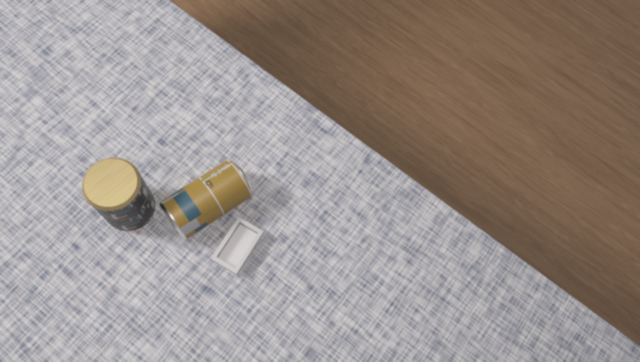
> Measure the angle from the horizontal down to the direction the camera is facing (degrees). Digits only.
69
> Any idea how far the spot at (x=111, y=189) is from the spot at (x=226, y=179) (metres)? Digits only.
0.152
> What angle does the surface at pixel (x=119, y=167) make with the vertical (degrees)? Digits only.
90
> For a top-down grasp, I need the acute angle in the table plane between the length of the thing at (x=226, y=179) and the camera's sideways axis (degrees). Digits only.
37
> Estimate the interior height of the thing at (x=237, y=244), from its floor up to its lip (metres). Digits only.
0.013
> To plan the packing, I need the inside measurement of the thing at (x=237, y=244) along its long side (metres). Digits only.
0.061
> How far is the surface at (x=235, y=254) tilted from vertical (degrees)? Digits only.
90
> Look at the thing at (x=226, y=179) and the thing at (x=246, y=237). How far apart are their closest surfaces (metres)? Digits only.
0.014
